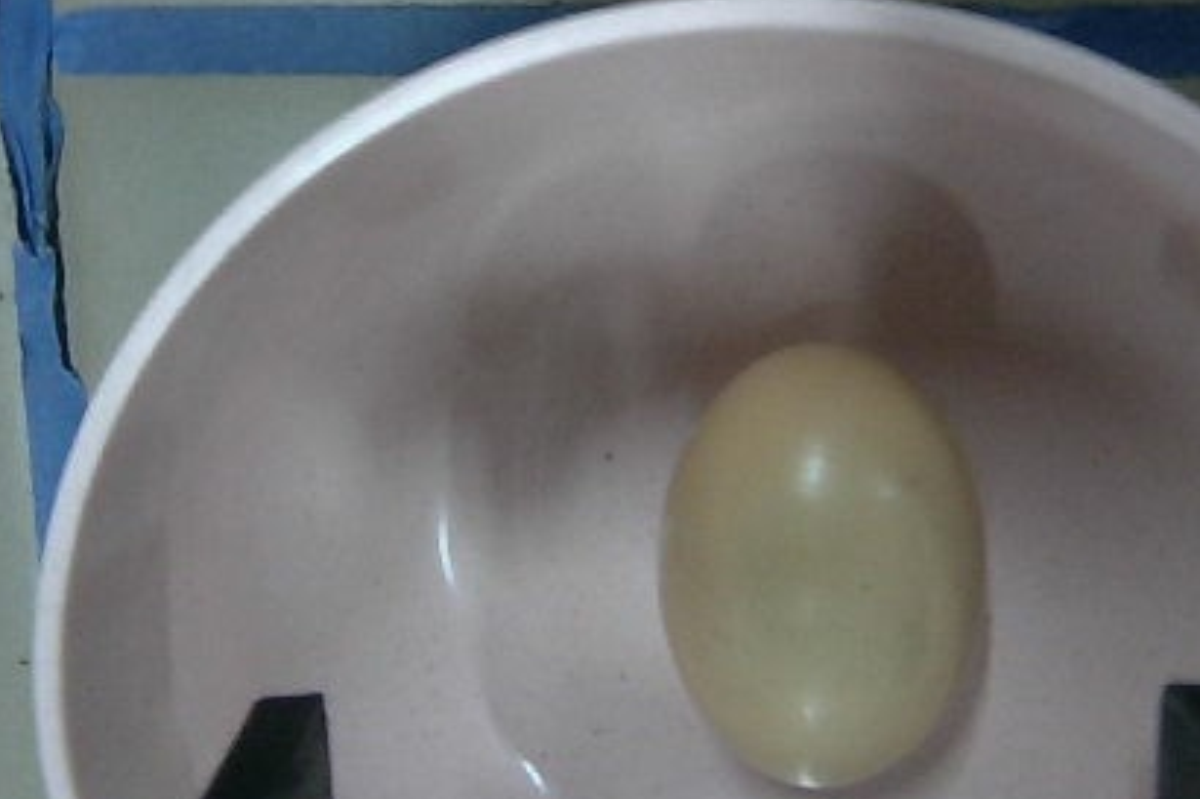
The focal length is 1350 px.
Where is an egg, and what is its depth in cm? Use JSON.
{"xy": [818, 534], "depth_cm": 16.6}
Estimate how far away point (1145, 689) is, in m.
0.179
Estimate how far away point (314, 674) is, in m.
0.181
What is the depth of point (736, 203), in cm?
18.2
